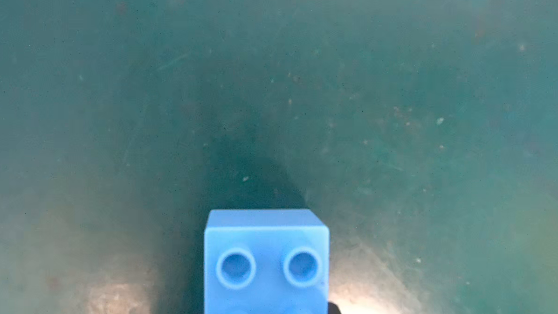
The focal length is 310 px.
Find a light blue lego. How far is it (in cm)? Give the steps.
Position in the image: (264, 247)
Edges: (204, 302), (327, 302)
Size in the image = 327 - 204 = 123 px
Physical size ≈ 3.2 cm
Distance = focal length * physical size / size in the image = 310 * 3.2 / 123 = 8.1 cm
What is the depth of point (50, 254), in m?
0.095
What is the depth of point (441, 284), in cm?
10.4
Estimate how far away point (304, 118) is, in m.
0.098
